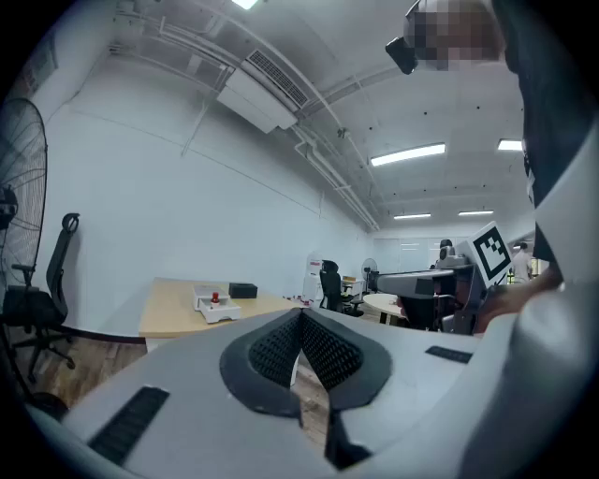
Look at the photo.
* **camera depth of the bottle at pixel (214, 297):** 24.6in.
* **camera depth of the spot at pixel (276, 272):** 81.2in.
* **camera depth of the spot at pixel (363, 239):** 204.0in.
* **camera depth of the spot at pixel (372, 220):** 169.5in.
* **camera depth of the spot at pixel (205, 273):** 52.1in.
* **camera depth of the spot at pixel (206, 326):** 18.7in.
